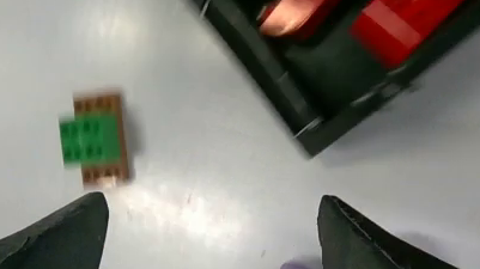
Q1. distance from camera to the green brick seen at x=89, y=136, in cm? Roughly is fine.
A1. 31 cm

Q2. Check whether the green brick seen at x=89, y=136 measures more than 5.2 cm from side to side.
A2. Nope

